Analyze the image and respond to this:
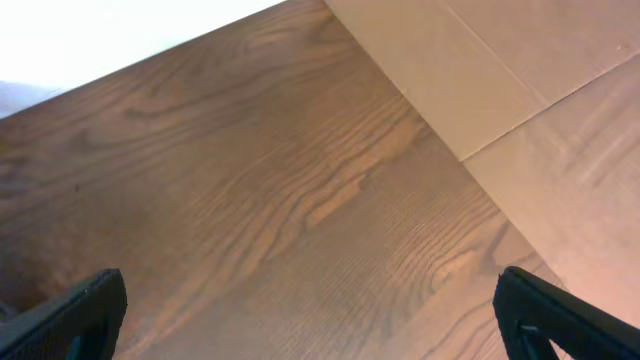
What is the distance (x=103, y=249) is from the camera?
39.5 cm

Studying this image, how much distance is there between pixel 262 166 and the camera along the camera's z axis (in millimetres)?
469

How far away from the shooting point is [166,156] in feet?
1.465

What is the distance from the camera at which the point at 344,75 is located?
0.549m

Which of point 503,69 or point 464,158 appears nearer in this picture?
point 503,69

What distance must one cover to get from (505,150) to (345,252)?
0.880 ft

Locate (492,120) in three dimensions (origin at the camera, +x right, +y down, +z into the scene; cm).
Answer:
(24.4, -8.1, 44.9)

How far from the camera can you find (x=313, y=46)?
21.92 inches

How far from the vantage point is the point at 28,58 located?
0.377 metres

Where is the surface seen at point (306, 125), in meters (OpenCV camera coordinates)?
(-0.016, -0.082, 0.504)

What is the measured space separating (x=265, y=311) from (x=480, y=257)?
327 mm

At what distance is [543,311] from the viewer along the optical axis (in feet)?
0.246

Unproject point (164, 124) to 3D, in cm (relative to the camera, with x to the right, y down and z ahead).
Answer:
(-21.7, -7.7, 46.1)

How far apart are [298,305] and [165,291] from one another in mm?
165

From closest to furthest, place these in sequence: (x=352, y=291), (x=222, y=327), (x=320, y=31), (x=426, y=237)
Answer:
1. (x=222, y=327)
2. (x=352, y=291)
3. (x=426, y=237)
4. (x=320, y=31)

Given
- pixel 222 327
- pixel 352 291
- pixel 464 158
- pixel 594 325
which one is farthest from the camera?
pixel 464 158

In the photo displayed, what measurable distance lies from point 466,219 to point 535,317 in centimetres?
46.5

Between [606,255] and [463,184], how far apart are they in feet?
0.647

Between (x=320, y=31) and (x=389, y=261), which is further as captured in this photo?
(x=320, y=31)

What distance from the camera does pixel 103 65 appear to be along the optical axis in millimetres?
450

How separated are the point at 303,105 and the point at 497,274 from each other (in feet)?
1.289

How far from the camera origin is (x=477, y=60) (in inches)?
16.55

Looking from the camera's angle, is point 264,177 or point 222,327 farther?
point 264,177
